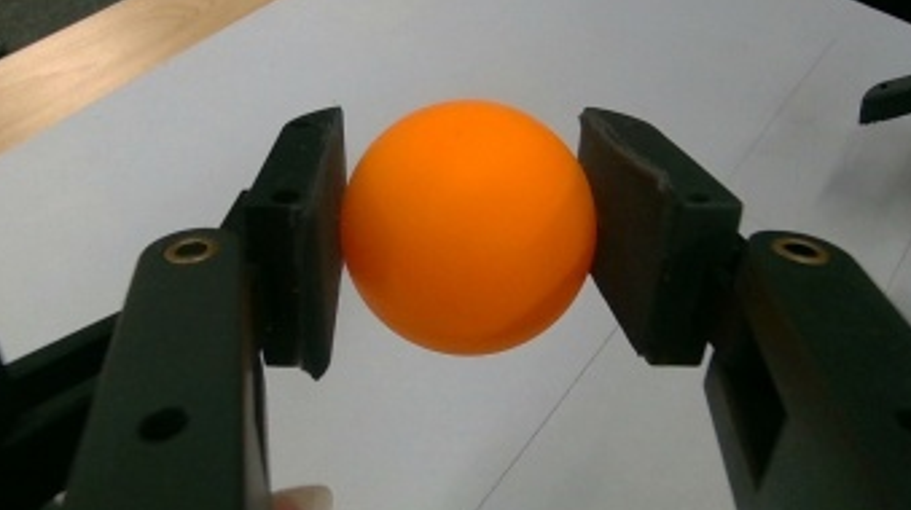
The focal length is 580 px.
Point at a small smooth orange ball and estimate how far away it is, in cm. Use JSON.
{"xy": [466, 205], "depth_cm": 9.5}
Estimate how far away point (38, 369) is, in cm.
7.0
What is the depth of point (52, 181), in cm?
30.6
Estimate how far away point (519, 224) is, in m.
0.096
